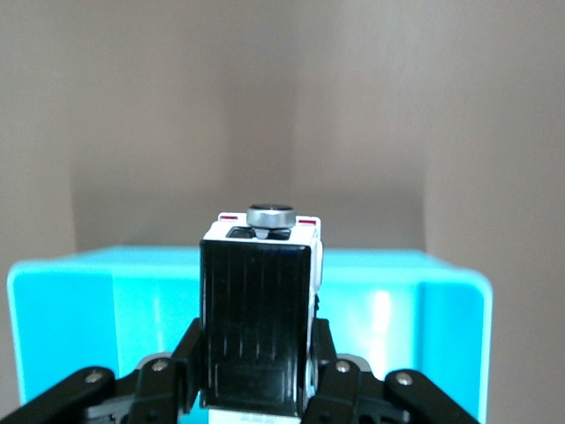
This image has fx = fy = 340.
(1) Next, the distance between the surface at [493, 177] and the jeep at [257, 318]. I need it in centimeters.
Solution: Straight line: 24.9 centimeters.
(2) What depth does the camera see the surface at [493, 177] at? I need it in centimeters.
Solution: Close to 28.4 centimeters.
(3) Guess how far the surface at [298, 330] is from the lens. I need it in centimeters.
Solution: 13.2 centimeters.
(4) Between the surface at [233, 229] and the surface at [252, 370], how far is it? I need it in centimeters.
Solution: Approximately 5.7 centimeters.
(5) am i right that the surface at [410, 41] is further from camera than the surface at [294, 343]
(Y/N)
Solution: Y
